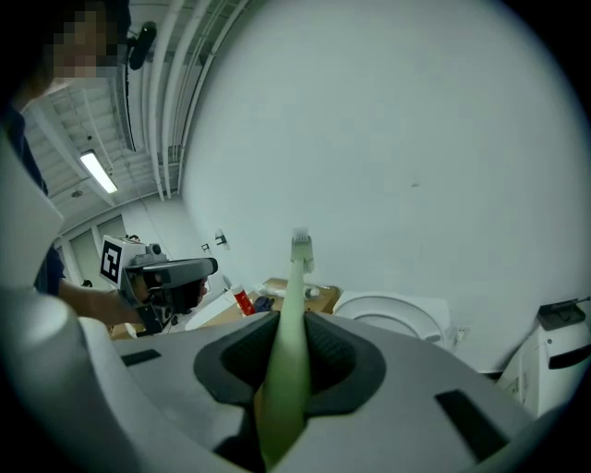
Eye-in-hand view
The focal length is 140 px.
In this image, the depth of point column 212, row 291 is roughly 1.863m.
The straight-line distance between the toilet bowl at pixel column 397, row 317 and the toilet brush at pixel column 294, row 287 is 0.309m.
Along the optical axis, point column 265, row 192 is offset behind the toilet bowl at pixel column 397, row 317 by 0.498m.
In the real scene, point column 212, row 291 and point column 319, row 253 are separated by 1.937m, point to point.
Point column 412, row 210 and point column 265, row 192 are 0.698m apart.
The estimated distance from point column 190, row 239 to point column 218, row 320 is 2.739m.
